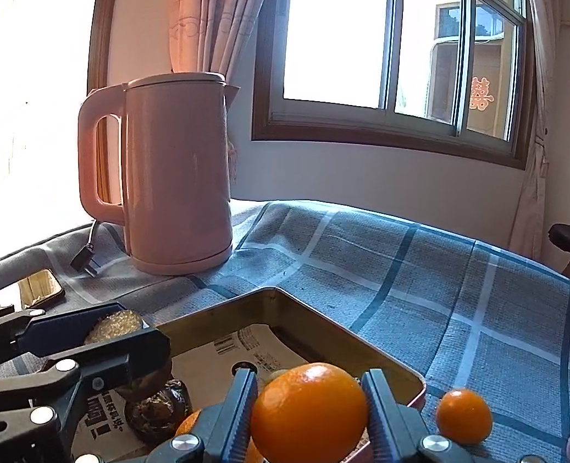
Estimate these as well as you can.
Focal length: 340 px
Prompt: Need the farther of pixel x=67, y=273 and pixel x=168, y=48 from the camera.
Response: Pixel x=168, y=48, it's more distant.

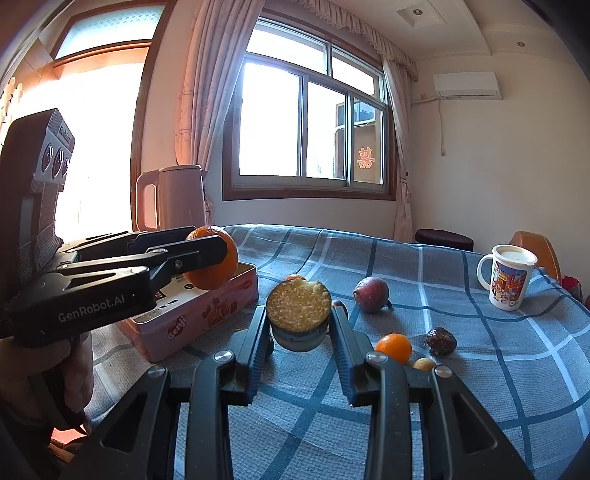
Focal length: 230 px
Prompt: Need the farther of pixel x=287, y=231 and pixel x=357, y=382 from the camera.
Response: Pixel x=287, y=231, it's more distant.

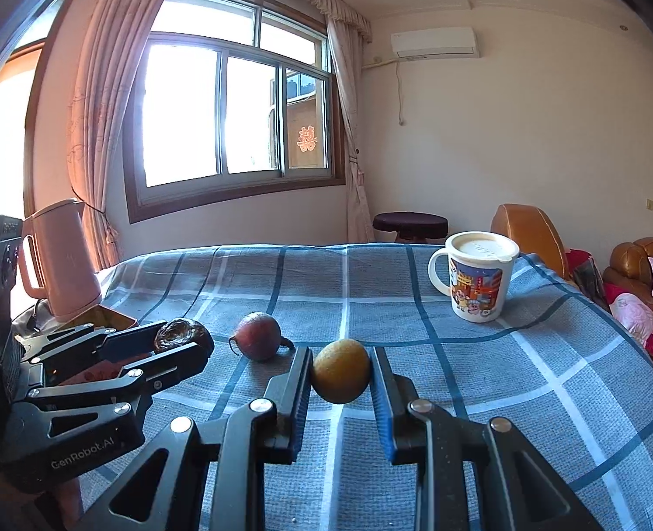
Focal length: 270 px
Prompt: Need the farther of pixel x=359, y=158 and pixel x=277, y=142 from the camera.
Response: Pixel x=359, y=158, it's more distant.

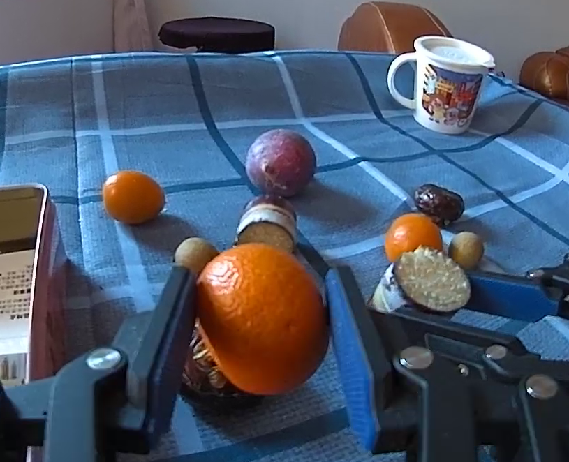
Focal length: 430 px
Prompt: Need the farther of pixel x=22, y=363 and pixel x=467, y=315 from the camera.
Response: Pixel x=467, y=315, it's more distant.

